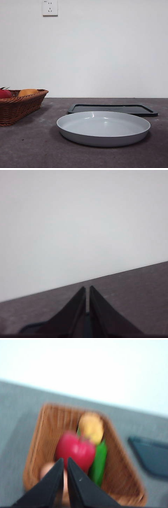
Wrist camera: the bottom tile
[request] How far does the camera sit from the tomato at <75, 449>?
[reply] Maybe 29.2 centimeters.
[request] which way to nudge the arm for the orange-yellow fruit at <91, 427>, left or right
[reply] right
[request] Is the tomato at <75, 449> to the gripper's left or to its right?
[reply] Right, that's it.
